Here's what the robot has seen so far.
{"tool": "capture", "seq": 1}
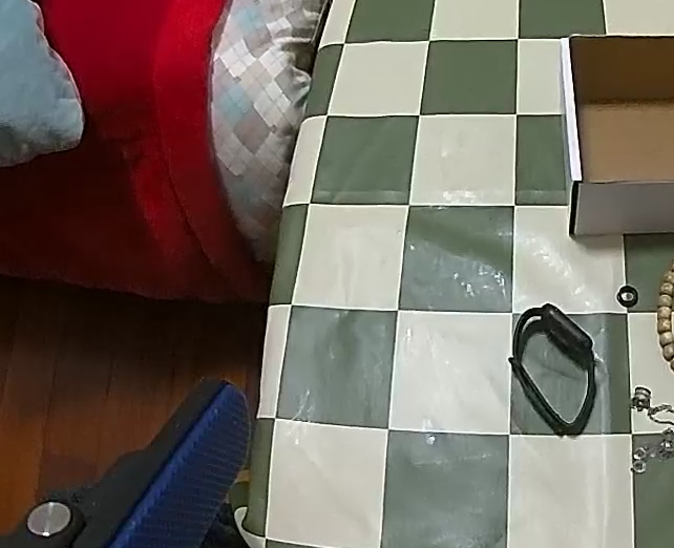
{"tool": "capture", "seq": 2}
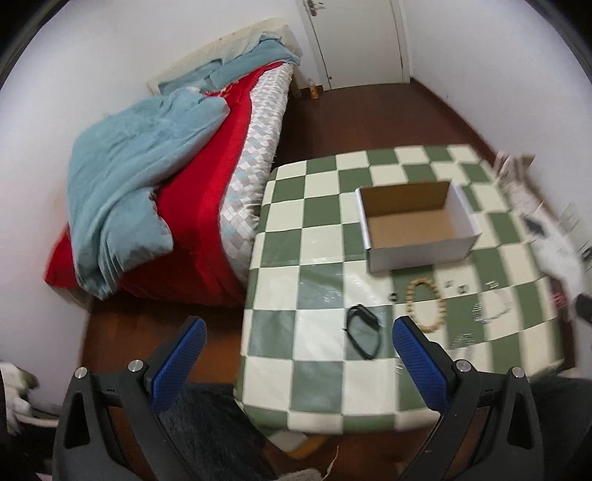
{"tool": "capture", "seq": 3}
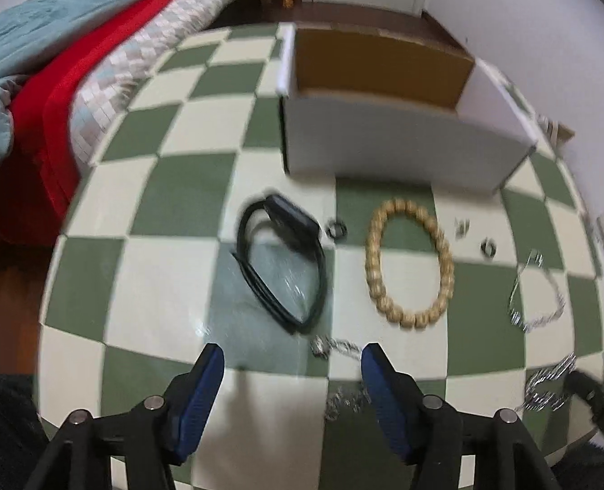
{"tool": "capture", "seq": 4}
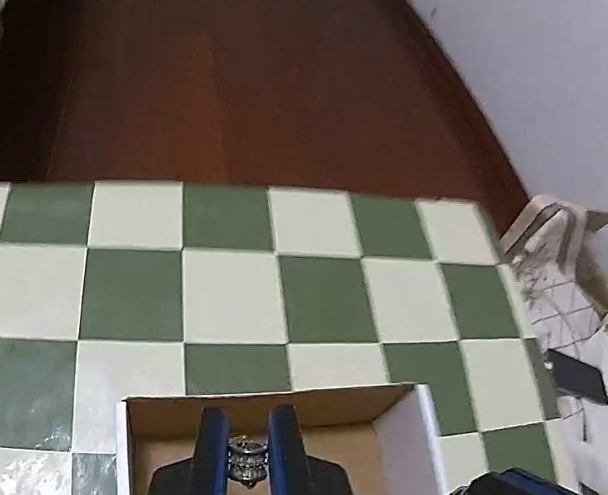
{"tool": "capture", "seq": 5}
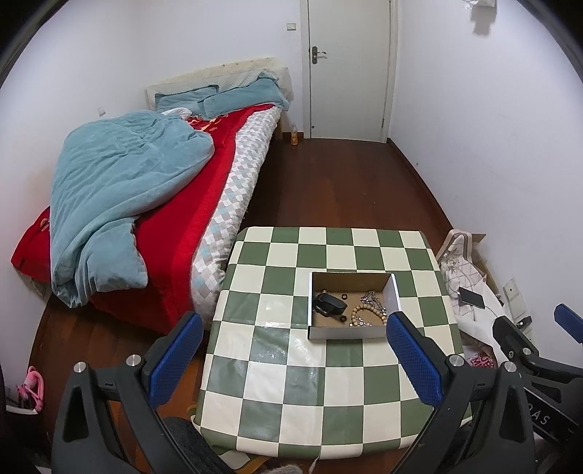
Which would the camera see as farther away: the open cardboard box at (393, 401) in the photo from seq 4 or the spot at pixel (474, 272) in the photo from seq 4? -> The spot at pixel (474, 272) in the photo from seq 4.
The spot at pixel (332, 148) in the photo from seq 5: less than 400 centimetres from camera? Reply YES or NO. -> YES.
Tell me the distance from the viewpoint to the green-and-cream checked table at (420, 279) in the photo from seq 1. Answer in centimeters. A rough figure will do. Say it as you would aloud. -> Forty-three centimetres.
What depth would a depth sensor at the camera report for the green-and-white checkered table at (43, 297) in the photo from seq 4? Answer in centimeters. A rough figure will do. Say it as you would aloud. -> Thirty-three centimetres.
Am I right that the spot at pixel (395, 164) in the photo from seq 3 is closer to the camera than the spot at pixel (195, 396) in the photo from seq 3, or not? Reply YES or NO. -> NO.
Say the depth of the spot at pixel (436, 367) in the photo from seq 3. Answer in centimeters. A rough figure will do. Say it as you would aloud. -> Fourteen centimetres.
